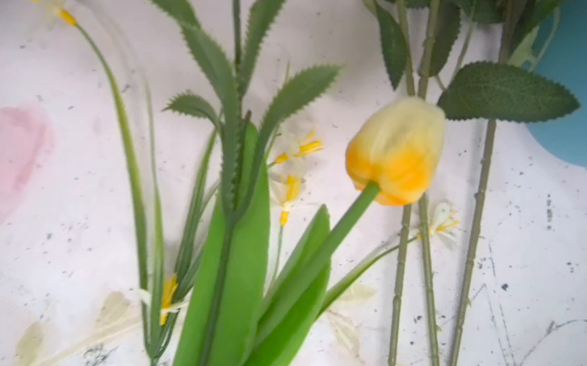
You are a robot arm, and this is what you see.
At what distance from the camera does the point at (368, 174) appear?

14.7 cm

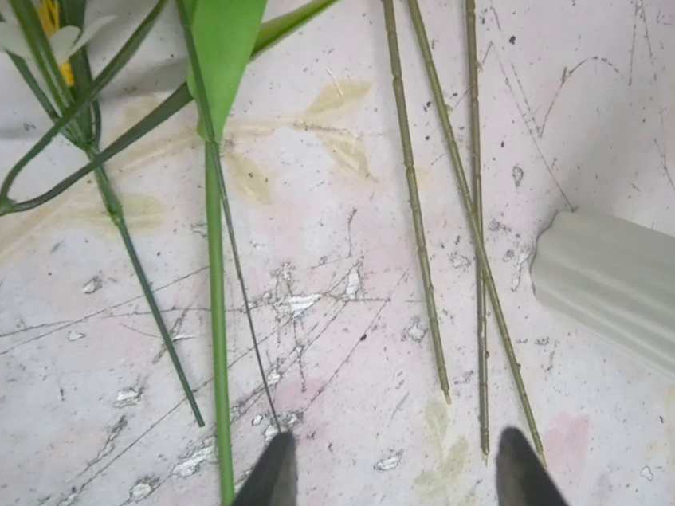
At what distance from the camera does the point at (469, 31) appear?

22.2 cm

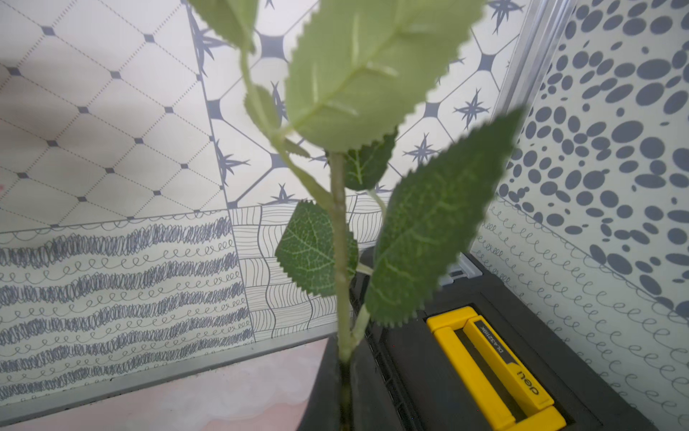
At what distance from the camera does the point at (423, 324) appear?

28.4 cm

